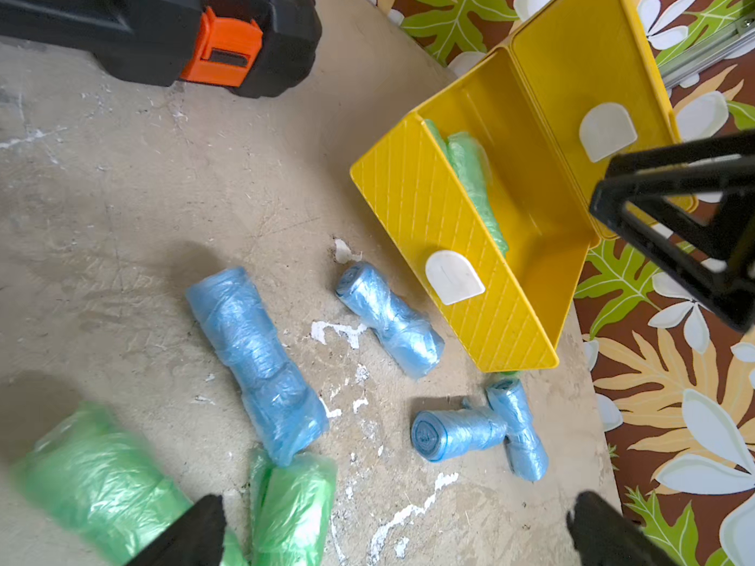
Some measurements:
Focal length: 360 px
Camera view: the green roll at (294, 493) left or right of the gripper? Left
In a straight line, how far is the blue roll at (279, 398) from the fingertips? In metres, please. 0.133 m
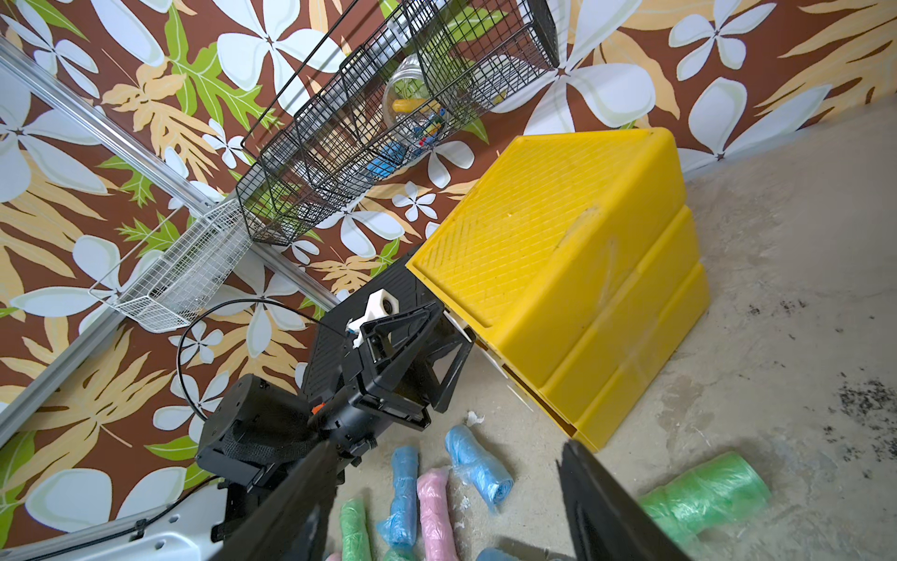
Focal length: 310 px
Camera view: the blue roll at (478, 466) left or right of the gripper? Right
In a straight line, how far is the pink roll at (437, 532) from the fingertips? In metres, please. 0.352 m
